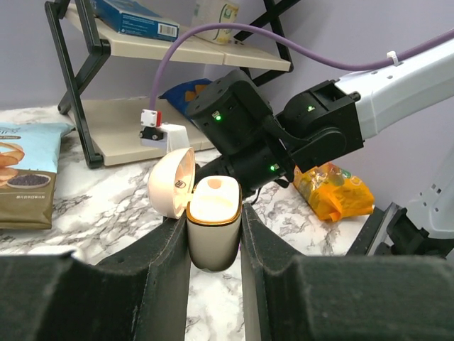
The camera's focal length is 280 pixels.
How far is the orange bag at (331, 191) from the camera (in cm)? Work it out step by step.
True span ≈ 14.1 cm
Edge pixels: (302, 196), (366, 187)
Span in pixels = √((366 − 302)² + (196 − 187)²) = 65 px
Depth = focal length × true span / span in pixels = 280 × 14.1 / 65 = 60.7 cm
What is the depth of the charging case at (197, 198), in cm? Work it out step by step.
True span ≈ 5.0 cm
Edge pixels: (166, 155), (237, 252)
Span in pixels = √((237 − 166)² + (252 − 155)²) = 120 px
Depth = focal length × true span / span in pixels = 280 × 5.0 / 120 = 11.7 cm
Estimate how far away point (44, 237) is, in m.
0.383
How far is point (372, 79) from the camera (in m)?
0.267
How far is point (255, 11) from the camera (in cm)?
80.6
